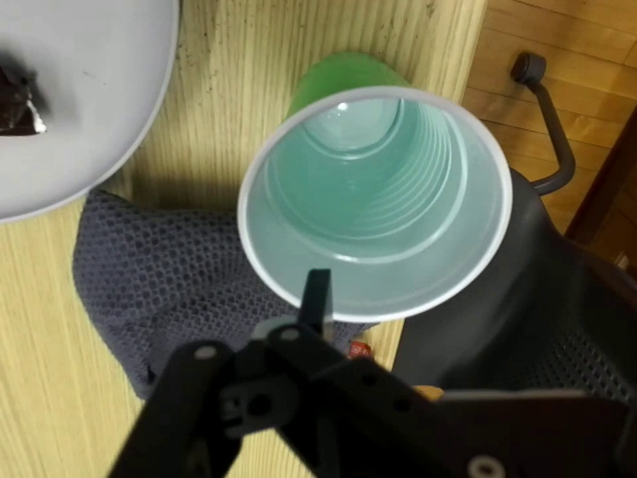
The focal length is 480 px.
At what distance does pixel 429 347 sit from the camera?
29.08 inches

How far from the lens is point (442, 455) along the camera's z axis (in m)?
0.071

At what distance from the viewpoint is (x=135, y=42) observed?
0.234m

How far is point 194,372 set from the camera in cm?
10.3

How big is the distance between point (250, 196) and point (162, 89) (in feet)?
0.359

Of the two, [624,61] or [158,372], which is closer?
[158,372]

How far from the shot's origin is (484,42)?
92.0 centimetres

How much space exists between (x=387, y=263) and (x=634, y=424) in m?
0.141

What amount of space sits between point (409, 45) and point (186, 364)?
0.199m

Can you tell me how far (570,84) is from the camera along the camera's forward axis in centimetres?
95.1

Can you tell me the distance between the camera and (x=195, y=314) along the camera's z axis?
28.0cm

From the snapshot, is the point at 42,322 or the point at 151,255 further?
the point at 42,322

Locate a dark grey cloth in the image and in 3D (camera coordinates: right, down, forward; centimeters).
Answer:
(170, 272), at (-7.3, 1.7, 25.0)

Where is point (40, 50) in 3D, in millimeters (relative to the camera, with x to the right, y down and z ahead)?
(-129, -88, 240)

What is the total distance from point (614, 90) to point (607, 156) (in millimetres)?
150

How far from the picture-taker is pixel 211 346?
0.113 meters

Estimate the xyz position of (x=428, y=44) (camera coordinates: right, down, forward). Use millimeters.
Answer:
(56, -99, 241)

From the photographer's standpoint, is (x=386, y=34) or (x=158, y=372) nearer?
(x=386, y=34)
